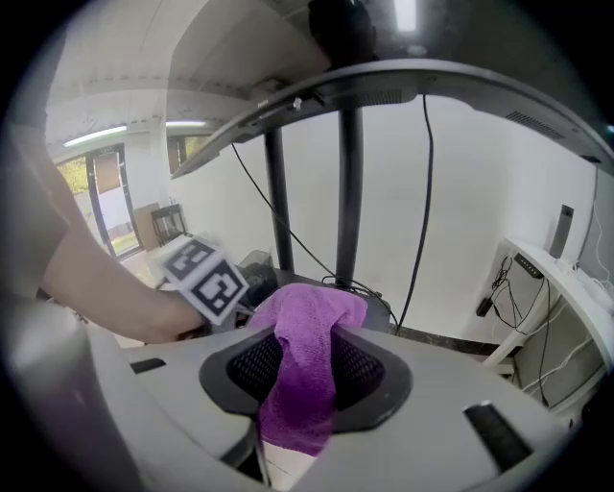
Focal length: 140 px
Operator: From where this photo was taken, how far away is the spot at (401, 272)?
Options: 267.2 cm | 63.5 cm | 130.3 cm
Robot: 63.5 cm
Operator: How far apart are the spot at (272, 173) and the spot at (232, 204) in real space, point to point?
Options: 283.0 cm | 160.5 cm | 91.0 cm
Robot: 91.0 cm
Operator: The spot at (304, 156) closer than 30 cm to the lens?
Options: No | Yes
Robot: No
